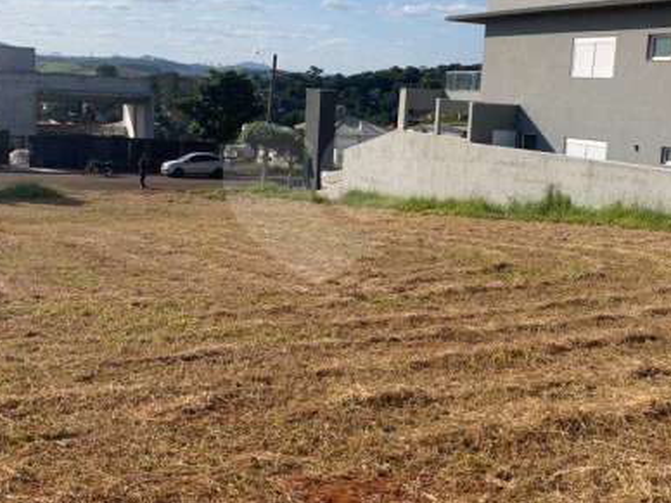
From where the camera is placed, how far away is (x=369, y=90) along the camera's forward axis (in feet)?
212

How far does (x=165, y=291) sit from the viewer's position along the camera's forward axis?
8.41m

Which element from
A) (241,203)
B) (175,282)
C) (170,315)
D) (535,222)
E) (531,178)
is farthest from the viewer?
(241,203)

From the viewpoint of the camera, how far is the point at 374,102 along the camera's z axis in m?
61.3

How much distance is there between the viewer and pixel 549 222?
15.2 meters

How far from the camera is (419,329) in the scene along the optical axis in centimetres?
685

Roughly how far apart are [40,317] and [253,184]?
25.3 metres

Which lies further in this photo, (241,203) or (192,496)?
(241,203)

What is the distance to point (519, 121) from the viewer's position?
25.1 metres

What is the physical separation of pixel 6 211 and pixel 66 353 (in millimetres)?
14081

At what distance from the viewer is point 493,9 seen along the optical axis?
2590 cm

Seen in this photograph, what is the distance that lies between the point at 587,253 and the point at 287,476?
293 inches

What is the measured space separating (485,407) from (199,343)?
2.40 m

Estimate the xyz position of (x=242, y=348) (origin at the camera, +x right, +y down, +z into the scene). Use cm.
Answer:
(-70, 73, 625)

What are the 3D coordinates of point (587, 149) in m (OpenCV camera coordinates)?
(6.89, -2.80, 22.57)

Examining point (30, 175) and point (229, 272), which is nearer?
point (229, 272)

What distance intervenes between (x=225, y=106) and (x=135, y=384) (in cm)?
4316

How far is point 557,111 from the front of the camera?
2370 centimetres

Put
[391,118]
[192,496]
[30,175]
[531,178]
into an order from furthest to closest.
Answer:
[391,118]
[30,175]
[531,178]
[192,496]

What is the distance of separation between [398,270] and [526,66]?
56.4 ft

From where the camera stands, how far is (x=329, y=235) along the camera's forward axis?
519 inches

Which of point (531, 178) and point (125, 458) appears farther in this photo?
point (531, 178)

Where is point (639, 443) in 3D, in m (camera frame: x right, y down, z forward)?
(1.59, 1.00, 4.42)
